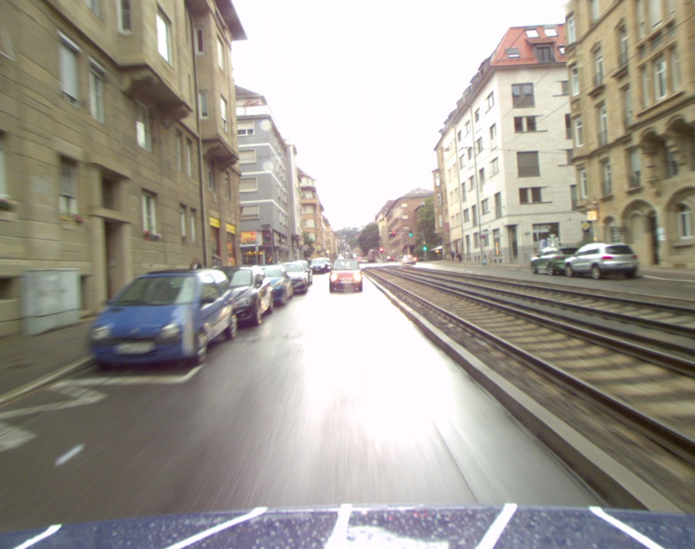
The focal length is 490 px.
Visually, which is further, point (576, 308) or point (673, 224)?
point (673, 224)

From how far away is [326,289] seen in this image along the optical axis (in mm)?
24342

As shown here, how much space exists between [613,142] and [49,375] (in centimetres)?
3083

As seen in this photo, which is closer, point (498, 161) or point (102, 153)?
point (102, 153)

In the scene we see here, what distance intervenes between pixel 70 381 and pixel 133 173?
10.5m

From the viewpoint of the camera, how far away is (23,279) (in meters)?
9.89

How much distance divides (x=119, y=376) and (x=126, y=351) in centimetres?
72

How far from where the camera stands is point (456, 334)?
995 centimetres

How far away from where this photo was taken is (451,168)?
71.5 metres

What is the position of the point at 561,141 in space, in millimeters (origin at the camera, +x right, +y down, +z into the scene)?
(21046, -13101, 47306)

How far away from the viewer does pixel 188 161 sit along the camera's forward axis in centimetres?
2152

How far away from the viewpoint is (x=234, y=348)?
373 inches

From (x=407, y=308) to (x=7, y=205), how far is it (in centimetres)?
985

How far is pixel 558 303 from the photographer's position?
1468 centimetres

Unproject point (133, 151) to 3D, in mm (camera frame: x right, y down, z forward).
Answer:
(-6966, -4038, 15741)

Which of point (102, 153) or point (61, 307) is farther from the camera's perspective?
point (102, 153)

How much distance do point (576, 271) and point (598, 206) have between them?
28.6 ft

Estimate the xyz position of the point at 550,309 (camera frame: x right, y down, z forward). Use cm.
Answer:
(533, 89, 1276)

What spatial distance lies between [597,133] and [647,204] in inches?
252

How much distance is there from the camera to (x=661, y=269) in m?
24.9

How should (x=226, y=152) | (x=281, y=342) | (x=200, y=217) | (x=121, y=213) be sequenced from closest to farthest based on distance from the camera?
(x=281, y=342), (x=121, y=213), (x=200, y=217), (x=226, y=152)

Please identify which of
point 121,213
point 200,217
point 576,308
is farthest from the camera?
point 200,217

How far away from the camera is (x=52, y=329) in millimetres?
10474
